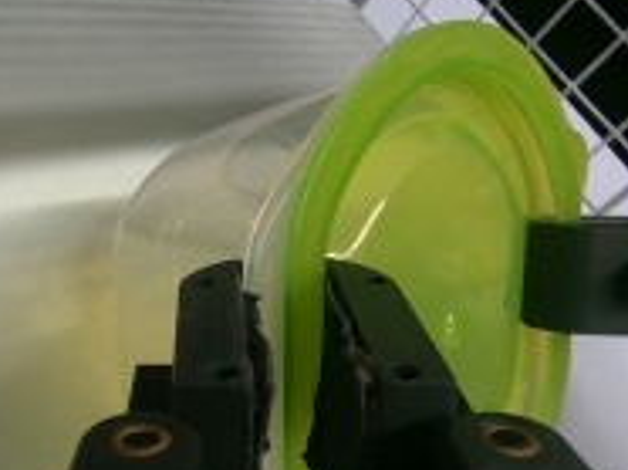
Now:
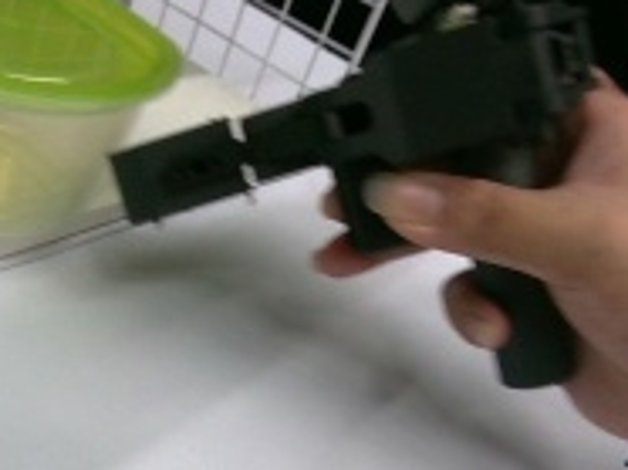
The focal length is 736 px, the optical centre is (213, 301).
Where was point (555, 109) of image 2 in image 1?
moved
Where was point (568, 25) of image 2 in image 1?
moved
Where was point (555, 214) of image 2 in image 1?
out of view
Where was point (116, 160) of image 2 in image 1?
moved
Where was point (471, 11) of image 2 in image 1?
moved
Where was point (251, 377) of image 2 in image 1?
out of view
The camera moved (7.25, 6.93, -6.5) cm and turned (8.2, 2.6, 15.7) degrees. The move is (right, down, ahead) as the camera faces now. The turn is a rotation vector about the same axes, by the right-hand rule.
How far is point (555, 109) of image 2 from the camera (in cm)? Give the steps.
In image 1: it moved, so can't triangulate
Depth by eye: about 18.8 cm
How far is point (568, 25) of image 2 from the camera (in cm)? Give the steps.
In image 1: it moved, so can't triangulate
Depth by eye: about 19.2 cm
